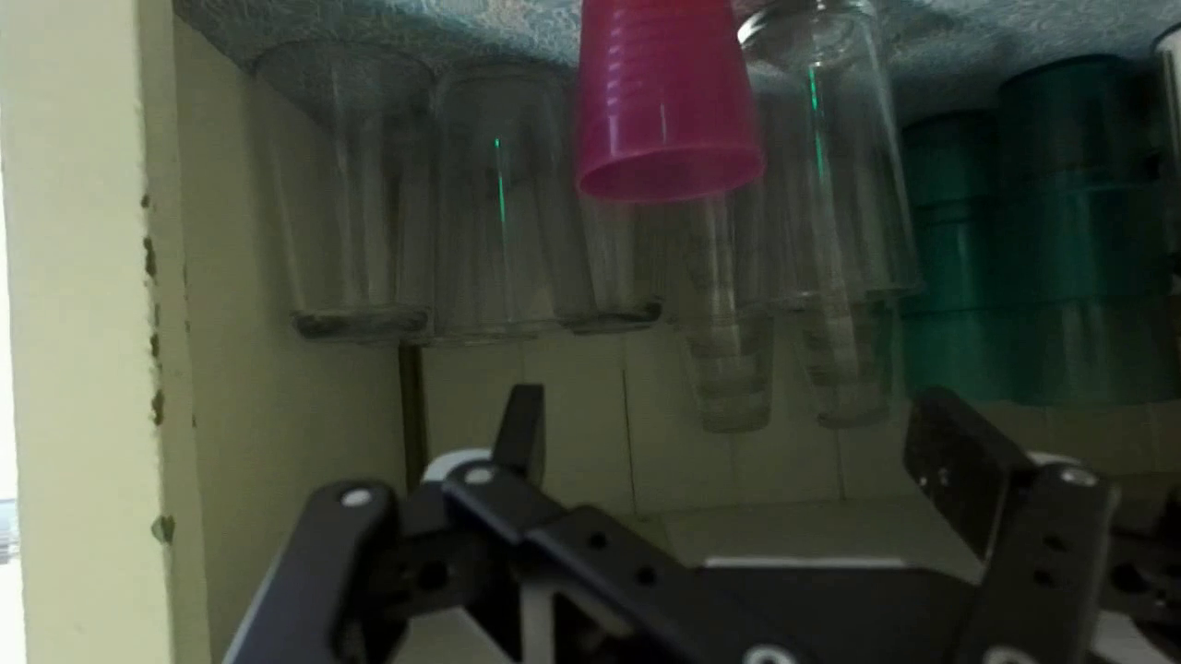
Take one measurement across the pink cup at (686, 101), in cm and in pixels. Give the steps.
Actual size ≈ 6.6 cm
Endpoints: (579, 101), (753, 101)
Apparent size = 753 − 579 = 174 px
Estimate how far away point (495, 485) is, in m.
0.11
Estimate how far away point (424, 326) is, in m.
0.35
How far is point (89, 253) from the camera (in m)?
0.22
